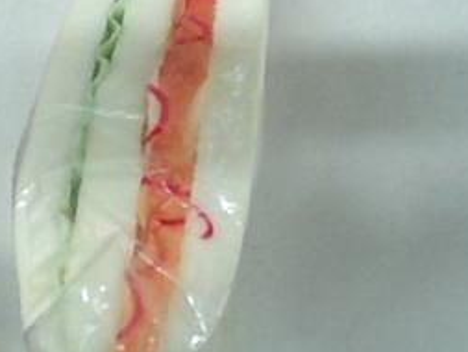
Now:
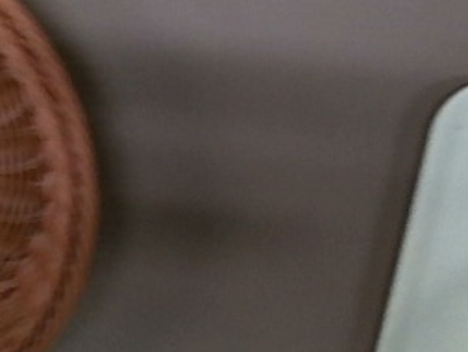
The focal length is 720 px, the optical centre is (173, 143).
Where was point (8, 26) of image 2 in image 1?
out of view
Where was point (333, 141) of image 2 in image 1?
out of view
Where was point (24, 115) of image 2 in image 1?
out of view
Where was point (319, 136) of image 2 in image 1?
out of view
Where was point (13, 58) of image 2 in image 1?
out of view
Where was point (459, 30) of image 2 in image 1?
out of view
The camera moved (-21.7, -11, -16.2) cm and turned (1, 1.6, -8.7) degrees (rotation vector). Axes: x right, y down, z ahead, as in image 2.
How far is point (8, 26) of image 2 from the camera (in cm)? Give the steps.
Same point in image 1: out of view, so can't triangulate
Depth ≈ 34.6 cm
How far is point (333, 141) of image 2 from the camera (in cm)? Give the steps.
Same point in image 1: out of view, so can't triangulate
Depth ≈ 40.8 cm
